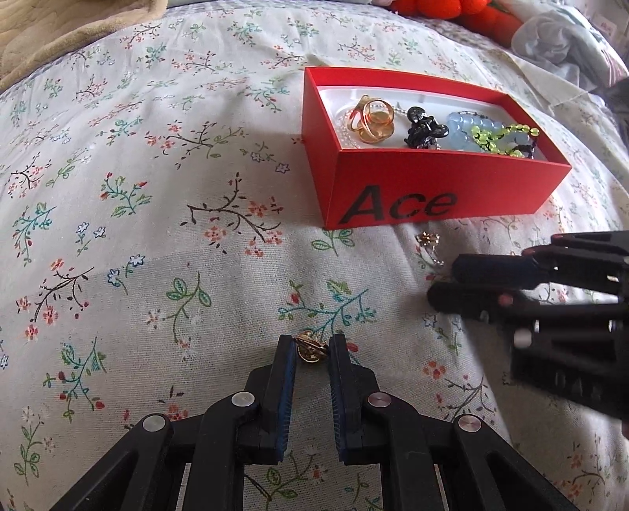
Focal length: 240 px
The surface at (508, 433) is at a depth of 106 mm.
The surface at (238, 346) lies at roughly 124 mm from the camera.
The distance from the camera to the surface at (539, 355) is 69 mm.
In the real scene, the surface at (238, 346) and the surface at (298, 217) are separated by 80 mm, point to point.
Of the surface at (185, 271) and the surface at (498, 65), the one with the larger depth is the surface at (498, 65).
